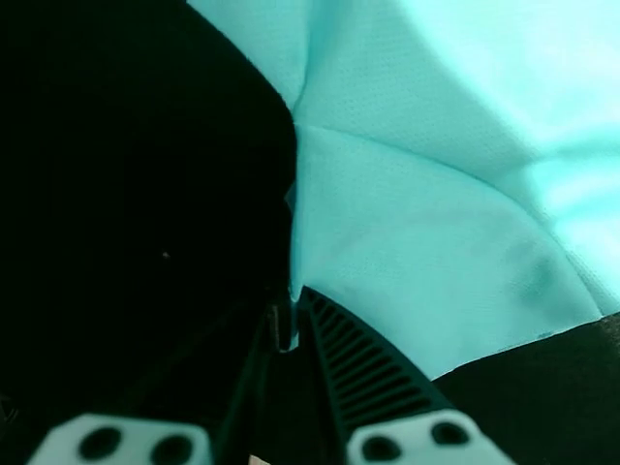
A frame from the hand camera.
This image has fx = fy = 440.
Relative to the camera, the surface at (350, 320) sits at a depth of 11.4 cm.
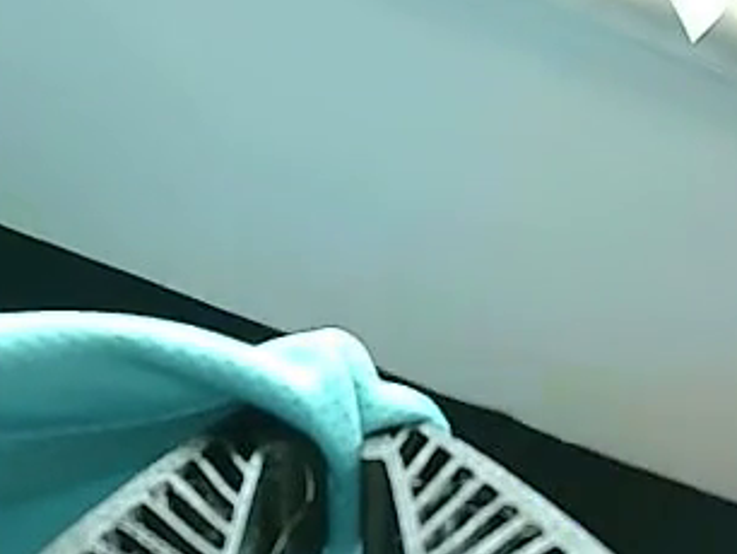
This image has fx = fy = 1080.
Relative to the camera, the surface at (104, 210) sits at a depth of 52.9 cm.
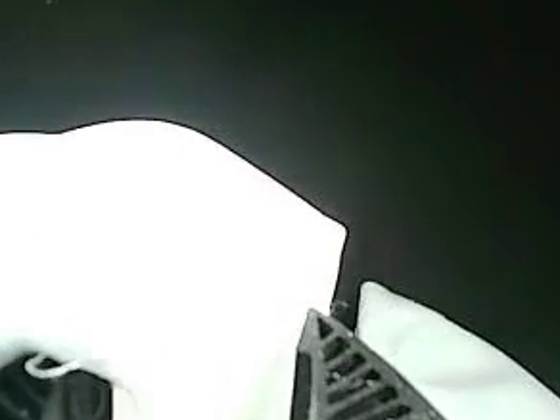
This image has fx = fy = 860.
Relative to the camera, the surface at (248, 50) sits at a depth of 28.1 cm.
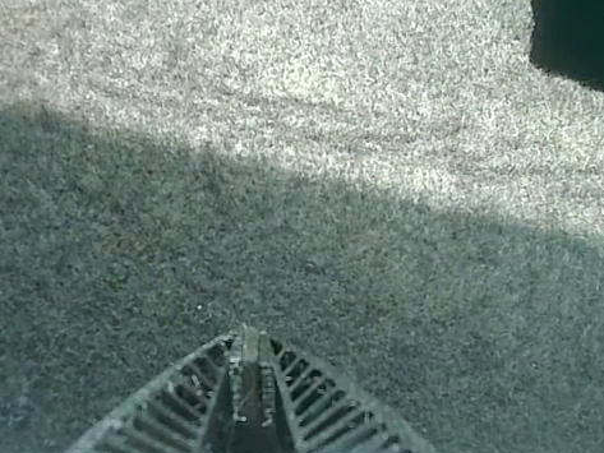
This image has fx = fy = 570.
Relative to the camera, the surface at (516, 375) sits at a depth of 14.0 cm.
